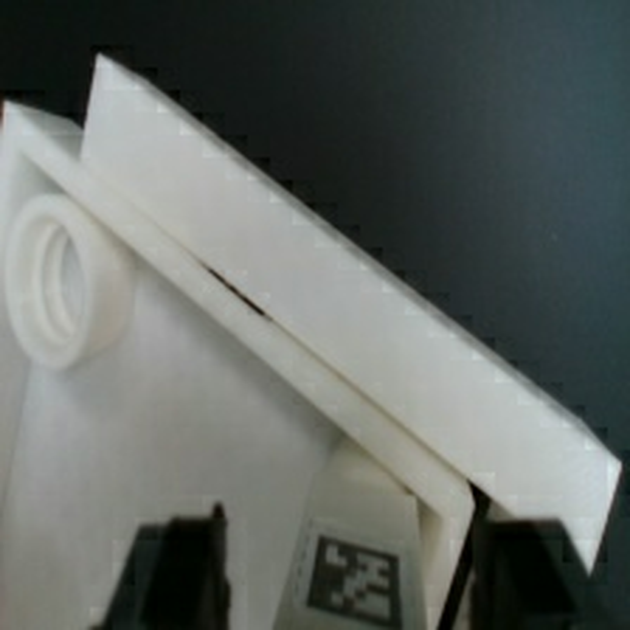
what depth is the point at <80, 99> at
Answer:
16.8 cm
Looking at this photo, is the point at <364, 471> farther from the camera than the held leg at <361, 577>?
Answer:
Yes
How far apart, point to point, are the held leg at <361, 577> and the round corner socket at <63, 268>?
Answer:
12.9 cm
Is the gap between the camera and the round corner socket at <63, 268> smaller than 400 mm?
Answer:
Yes
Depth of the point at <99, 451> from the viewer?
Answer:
17.5 cm
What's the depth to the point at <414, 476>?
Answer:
13.3 cm
